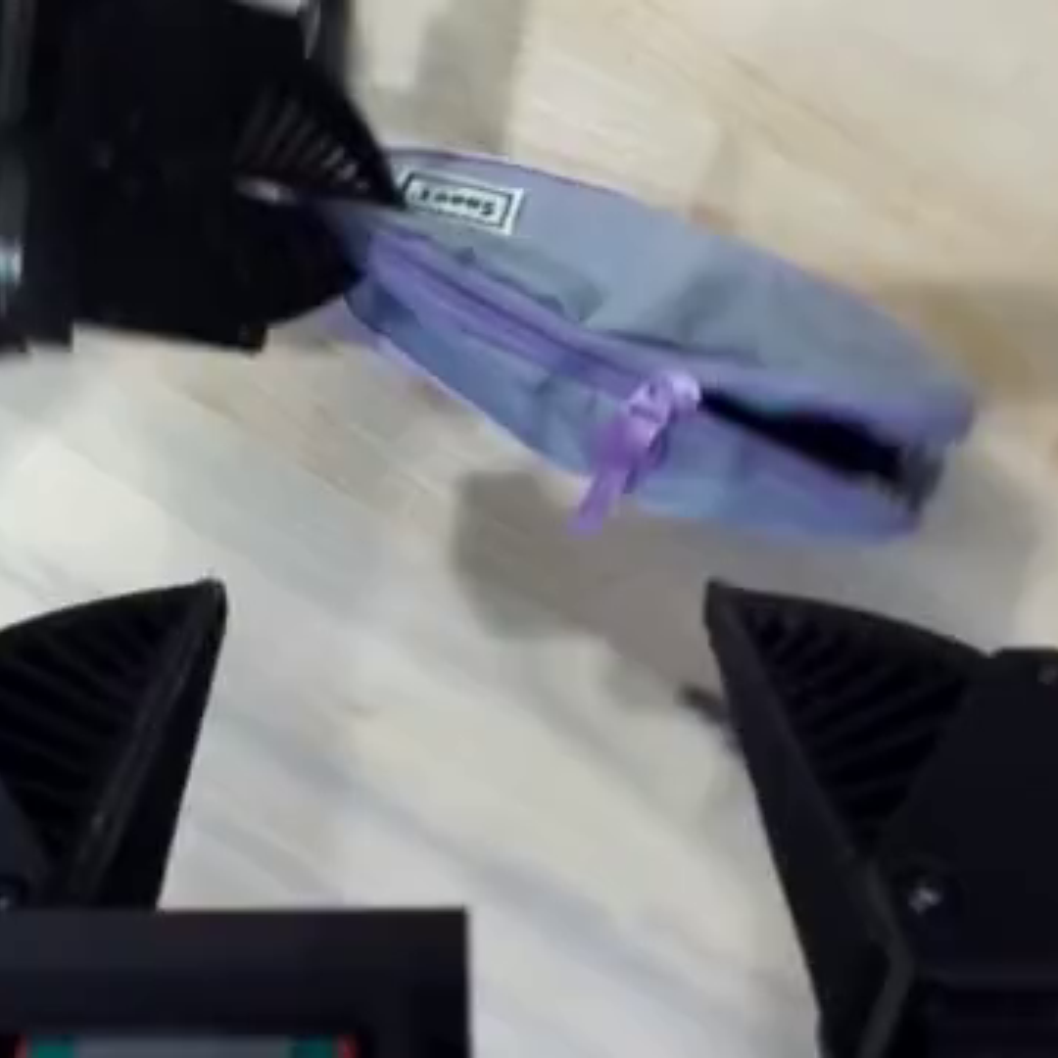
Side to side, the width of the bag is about 81mm.
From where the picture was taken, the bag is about 280mm away.
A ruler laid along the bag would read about 179mm.
